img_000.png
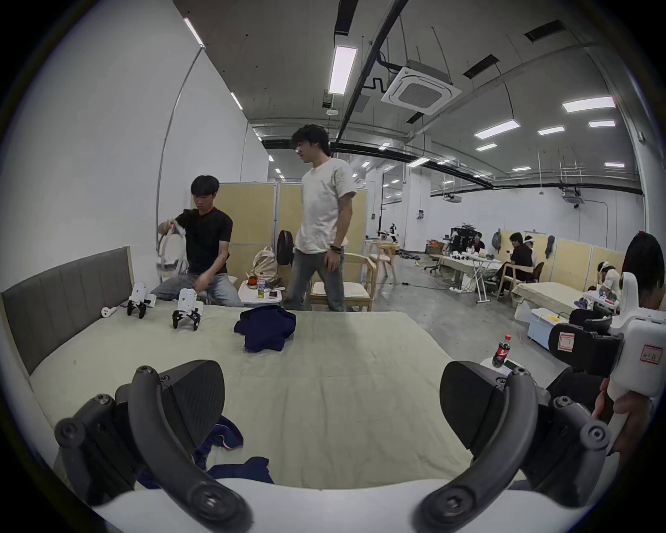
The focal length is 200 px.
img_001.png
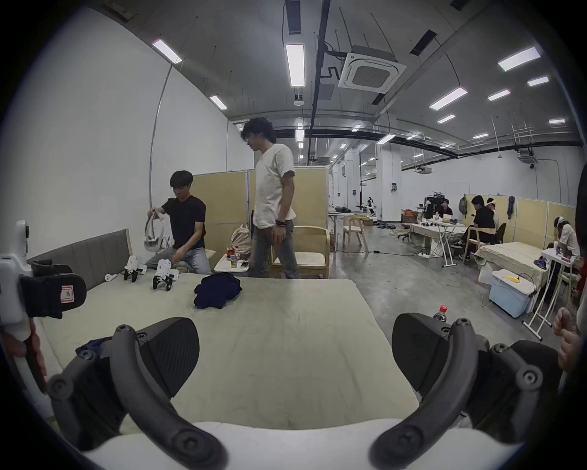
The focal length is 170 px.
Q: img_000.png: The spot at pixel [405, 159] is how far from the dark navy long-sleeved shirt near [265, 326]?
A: 7.3 meters
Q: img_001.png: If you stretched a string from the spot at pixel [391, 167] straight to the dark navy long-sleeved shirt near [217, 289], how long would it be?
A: 8.1 meters
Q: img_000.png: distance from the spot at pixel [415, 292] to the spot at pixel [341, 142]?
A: 5.6 meters
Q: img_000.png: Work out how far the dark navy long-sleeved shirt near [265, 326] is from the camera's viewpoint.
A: 0.8 meters
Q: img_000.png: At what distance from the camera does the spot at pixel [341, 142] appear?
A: 5.9 meters
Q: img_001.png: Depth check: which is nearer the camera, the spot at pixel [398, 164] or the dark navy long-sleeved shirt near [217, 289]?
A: The dark navy long-sleeved shirt near [217, 289]
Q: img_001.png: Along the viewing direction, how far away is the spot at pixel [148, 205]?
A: 1.5 meters
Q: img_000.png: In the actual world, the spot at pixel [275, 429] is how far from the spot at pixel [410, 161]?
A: 7.7 meters
